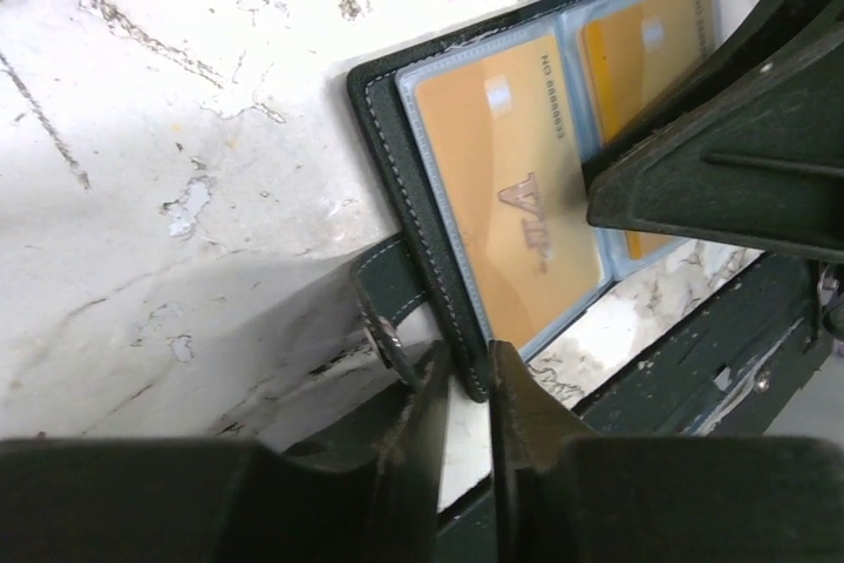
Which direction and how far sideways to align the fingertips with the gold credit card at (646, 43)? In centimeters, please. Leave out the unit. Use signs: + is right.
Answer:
6.1
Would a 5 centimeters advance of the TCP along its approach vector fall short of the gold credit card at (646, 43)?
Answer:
Yes.
